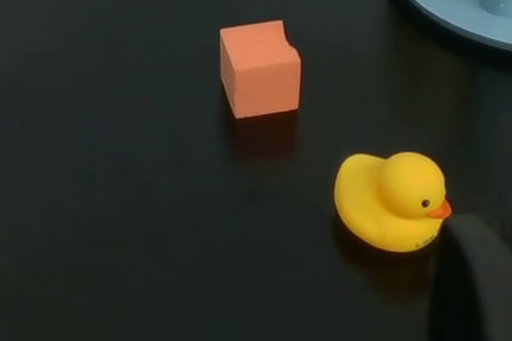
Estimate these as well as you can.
### how wide the duck is?
1) 10cm 2) 5cm
2

### How far is the duck from me, looking through this camera?
1) 9cm 2) 39cm 3) 19cm
2

